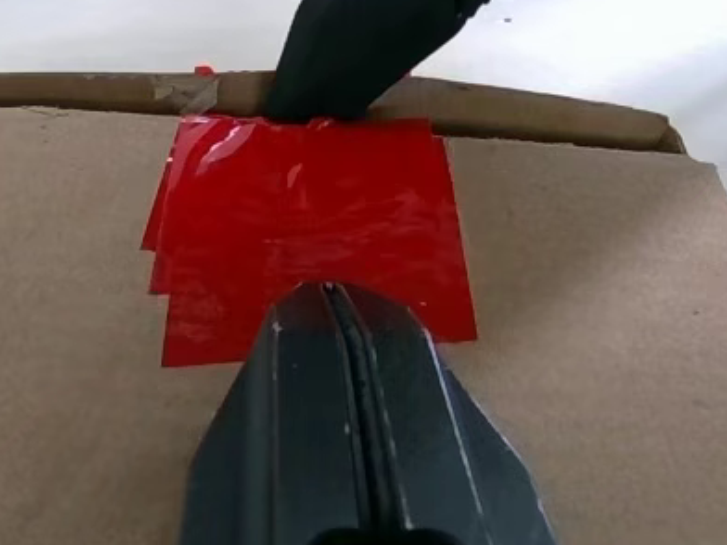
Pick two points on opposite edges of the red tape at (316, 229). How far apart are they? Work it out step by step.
True size ≈ 4.9 cm
Edge pixels: (143, 246), (457, 217)
Apparent size = √((457 - 143)² + (246 - 217)²) = 315 px
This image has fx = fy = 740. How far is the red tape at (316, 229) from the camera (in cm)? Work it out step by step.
Depth = focal length × true size / apparent size = 740 × 4.9 / 315 = 11.5 cm
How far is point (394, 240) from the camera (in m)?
0.112
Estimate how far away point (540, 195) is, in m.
0.117
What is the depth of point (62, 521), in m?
0.083
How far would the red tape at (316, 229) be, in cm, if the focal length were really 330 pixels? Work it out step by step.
Depth = focal length × true size / apparent size = 330 × 4.9 / 315 = 5.1 cm
